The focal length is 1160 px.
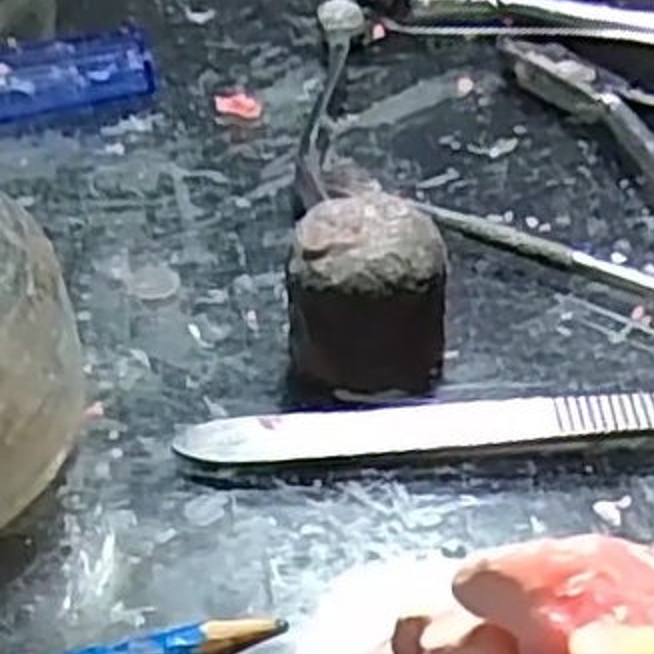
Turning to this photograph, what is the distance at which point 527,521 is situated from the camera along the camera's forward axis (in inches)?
8.03

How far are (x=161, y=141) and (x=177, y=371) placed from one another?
0.089 metres

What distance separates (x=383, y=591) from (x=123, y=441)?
6.0cm

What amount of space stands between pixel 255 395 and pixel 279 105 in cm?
11.0

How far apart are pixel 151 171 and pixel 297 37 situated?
74 millimetres

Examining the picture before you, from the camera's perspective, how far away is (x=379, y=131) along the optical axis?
30.1cm

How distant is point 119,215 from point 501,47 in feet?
0.378

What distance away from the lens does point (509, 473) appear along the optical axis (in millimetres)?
209

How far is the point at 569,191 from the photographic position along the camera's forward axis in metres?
0.278

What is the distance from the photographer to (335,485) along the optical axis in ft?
0.684

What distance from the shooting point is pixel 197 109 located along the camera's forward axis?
0.312 metres

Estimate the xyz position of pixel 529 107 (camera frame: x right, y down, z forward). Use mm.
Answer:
(52, -57, 308)

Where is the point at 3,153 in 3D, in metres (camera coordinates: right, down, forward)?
(-0.084, -0.045, 0.302)

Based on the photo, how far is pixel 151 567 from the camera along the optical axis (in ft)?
0.648

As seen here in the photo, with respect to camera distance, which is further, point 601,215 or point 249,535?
point 601,215

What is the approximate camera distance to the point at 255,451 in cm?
21.4

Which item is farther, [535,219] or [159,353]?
[535,219]

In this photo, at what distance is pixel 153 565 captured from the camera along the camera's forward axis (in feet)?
0.649

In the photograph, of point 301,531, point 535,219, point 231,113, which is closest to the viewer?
point 301,531

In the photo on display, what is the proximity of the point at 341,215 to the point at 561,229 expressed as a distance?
0.227ft

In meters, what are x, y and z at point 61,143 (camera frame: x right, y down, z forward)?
(-0.069, -0.048, 0.303)

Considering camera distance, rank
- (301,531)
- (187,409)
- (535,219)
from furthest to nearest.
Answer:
(535,219)
(187,409)
(301,531)

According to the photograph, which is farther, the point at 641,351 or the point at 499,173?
the point at 499,173
